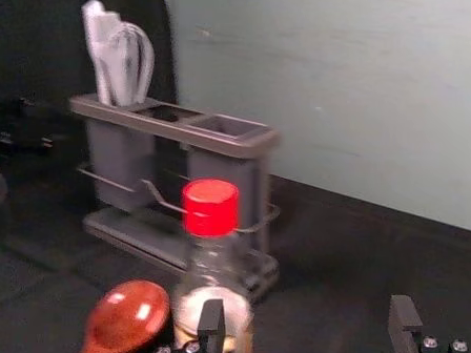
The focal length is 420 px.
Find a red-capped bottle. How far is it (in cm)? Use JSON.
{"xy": [212, 277], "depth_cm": 23.0}
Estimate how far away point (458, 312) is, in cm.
40.6
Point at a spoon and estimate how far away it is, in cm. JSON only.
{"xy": [126, 319], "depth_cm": 34.9}
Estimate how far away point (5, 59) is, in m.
0.870
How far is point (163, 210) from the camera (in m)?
0.539
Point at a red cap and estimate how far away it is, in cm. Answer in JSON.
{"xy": [210, 199], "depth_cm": 22.1}
